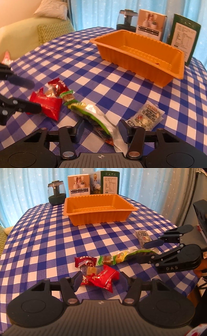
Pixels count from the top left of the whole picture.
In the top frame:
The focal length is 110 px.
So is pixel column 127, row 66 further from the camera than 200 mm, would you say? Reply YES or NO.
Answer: YES
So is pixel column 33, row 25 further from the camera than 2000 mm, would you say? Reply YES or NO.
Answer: NO
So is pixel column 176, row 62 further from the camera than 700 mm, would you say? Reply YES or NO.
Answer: NO
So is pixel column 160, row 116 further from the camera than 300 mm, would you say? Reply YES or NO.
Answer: NO
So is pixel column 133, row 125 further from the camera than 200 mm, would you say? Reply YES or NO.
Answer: NO
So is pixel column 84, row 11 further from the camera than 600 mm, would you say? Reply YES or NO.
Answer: YES
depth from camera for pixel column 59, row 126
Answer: ~173 mm
